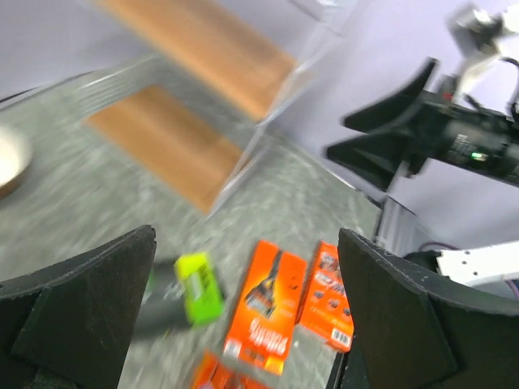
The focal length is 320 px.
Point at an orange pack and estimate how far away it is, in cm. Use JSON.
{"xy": [258, 339], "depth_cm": 47.9}
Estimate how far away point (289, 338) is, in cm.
50.0
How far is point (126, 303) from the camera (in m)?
0.12
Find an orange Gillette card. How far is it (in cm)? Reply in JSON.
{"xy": [212, 374], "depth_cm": 42.3}
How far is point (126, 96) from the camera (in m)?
0.66
